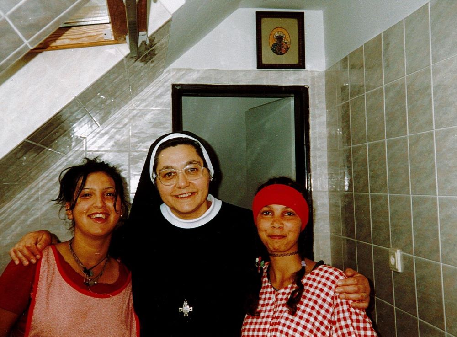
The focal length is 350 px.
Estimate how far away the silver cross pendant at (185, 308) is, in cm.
126.0
